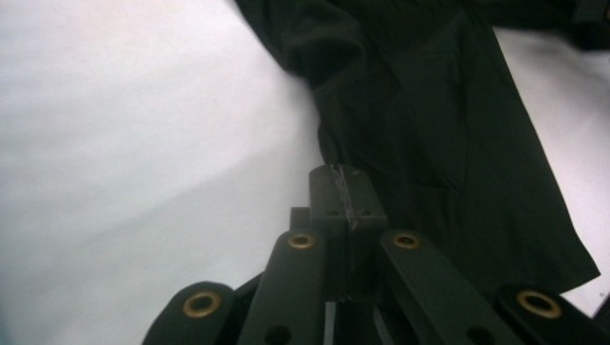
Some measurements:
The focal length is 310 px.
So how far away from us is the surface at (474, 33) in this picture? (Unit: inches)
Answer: 9.2 in
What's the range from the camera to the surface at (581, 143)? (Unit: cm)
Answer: 22.8 cm
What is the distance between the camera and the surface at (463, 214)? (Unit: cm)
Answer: 17.3 cm
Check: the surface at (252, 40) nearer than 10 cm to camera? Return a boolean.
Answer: False
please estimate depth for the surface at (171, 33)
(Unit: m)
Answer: 0.170 m
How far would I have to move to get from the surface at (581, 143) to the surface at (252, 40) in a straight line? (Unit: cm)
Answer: 24.6 cm
